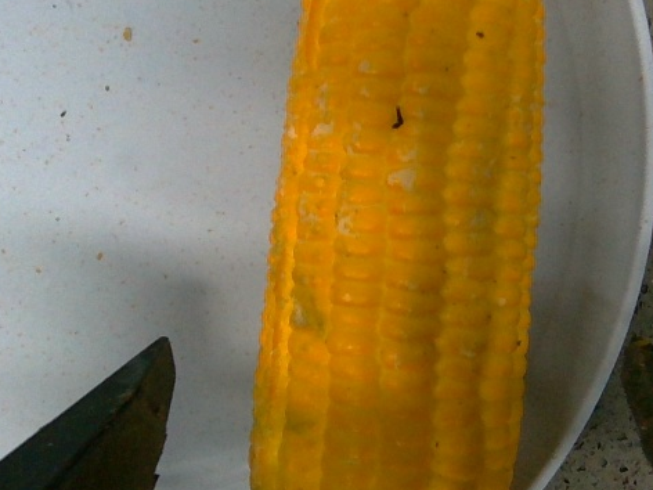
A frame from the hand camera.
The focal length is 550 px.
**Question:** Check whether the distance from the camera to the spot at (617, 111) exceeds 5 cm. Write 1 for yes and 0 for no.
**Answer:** 1

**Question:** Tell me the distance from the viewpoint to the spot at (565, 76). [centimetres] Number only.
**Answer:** 11.2

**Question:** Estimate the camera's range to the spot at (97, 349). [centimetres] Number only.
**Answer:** 13.1

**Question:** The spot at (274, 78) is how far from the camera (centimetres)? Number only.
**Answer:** 12.7

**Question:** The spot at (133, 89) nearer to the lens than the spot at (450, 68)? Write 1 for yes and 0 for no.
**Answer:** 0

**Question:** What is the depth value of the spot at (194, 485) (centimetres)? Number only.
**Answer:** 13.2

